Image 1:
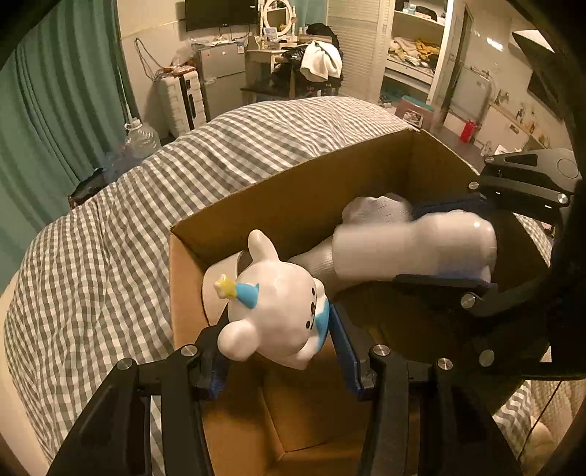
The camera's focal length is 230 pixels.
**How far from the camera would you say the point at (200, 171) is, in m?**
0.324 m

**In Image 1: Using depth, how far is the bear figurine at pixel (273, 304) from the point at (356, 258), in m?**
0.058 m

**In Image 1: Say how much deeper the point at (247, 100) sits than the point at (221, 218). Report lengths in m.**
1.298 m

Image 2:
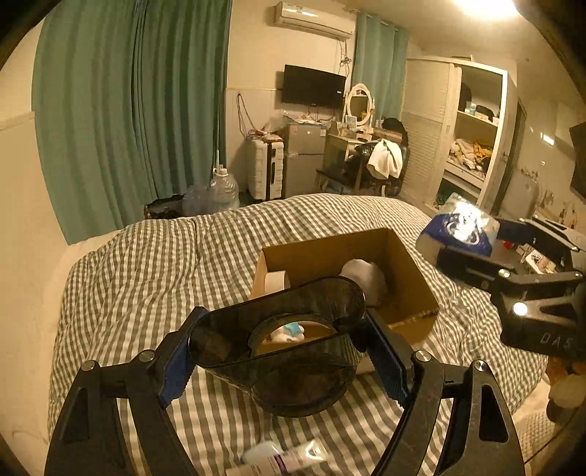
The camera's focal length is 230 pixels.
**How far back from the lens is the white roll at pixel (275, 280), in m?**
0.343 m

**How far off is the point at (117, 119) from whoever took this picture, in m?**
1.149 m

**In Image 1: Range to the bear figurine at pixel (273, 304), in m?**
0.082 m

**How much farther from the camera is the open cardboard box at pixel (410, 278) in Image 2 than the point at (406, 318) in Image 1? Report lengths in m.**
0.113 m

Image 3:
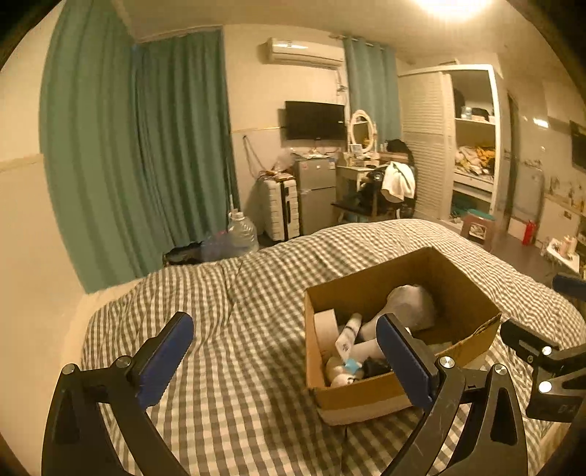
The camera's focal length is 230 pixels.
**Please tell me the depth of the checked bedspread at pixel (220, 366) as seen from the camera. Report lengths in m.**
0.303 m

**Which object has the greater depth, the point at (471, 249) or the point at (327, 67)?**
the point at (327, 67)

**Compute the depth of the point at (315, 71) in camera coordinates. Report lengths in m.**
1.984 m

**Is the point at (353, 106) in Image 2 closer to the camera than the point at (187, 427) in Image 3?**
no

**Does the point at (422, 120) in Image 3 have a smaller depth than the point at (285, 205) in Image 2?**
no

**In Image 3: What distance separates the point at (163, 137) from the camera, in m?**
1.824 m

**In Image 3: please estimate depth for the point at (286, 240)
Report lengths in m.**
2.241 m

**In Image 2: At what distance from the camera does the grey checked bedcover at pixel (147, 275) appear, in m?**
0.410 m

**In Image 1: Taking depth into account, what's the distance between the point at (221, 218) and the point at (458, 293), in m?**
0.152 m

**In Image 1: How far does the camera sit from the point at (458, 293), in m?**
0.081 m

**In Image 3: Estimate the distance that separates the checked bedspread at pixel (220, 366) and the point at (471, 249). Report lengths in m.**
0.904 m

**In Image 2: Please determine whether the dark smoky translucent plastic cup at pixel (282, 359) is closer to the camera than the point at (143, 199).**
yes

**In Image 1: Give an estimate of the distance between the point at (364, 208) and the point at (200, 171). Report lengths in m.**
0.268 m

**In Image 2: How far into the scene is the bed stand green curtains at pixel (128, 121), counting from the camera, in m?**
1.456 m

